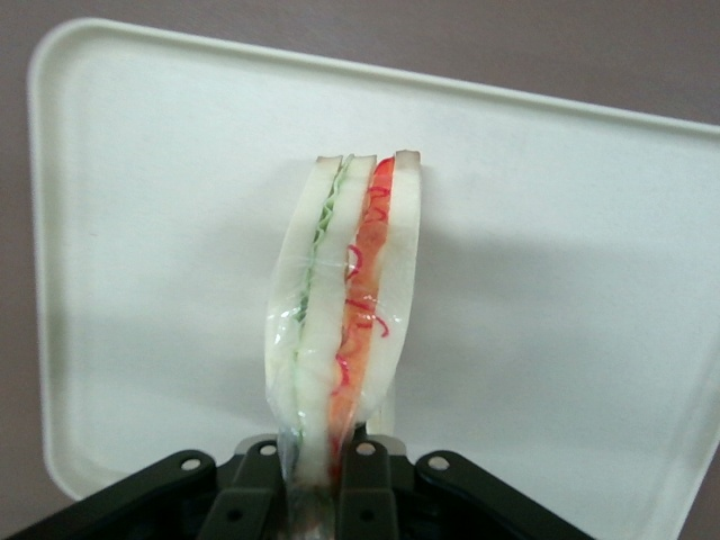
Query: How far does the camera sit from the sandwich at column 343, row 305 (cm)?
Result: Approximately 12.9 centimeters.
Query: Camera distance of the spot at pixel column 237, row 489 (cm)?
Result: About 9.4 centimeters from the camera.
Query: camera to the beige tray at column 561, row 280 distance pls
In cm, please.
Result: 22.9 centimeters, roughly.
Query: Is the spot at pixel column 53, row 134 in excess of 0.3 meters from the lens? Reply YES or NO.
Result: NO
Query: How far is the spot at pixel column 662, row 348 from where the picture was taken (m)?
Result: 0.238 meters or so.
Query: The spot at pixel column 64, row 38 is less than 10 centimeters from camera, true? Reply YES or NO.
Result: NO
